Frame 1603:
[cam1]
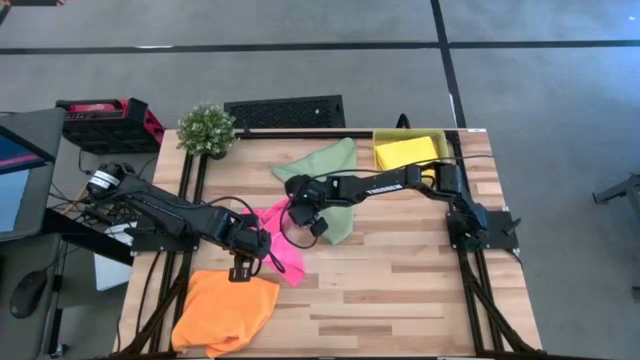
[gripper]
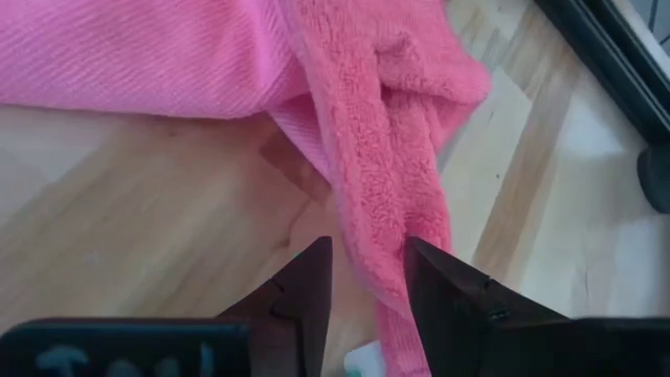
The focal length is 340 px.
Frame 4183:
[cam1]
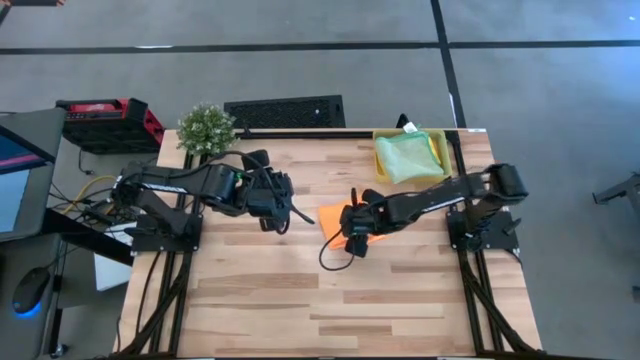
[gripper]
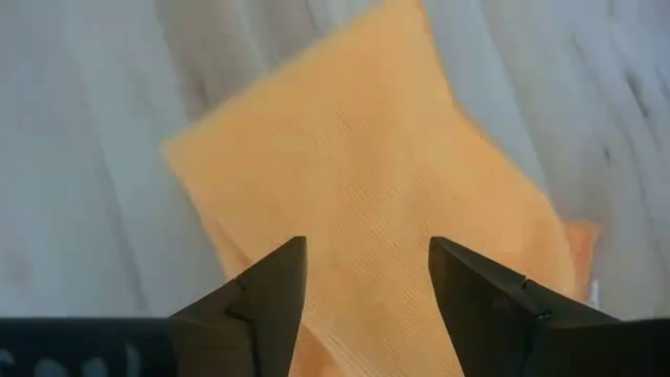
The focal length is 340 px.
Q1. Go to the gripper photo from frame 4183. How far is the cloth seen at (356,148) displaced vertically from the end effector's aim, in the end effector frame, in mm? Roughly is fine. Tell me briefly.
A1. It's 16 mm up.

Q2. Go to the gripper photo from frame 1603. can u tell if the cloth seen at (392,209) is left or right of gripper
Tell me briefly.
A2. Right, that's it.

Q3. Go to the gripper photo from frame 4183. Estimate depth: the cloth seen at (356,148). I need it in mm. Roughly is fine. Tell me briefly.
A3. Approximately 171 mm.

